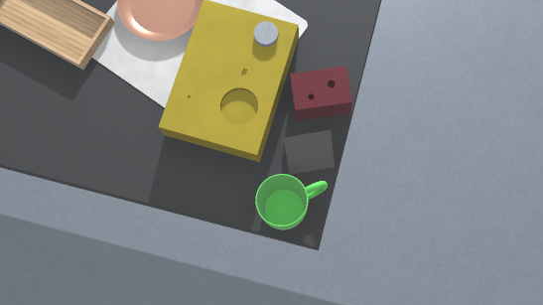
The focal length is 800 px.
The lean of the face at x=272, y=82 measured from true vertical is 89°.
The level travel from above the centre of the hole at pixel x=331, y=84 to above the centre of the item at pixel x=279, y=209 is 0.18 m.
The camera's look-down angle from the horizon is 78°.
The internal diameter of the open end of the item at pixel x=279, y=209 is 0.07 m.
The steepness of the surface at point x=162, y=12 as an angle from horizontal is 0°.
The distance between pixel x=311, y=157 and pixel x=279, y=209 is 0.09 m.
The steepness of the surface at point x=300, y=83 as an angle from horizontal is 0°.
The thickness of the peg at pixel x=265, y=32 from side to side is 0.04 m.
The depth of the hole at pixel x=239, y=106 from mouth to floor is 0.01 m.
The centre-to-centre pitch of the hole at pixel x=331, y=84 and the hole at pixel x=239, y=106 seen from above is 0.14 m.
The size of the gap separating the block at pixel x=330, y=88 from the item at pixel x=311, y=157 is 0.04 m.
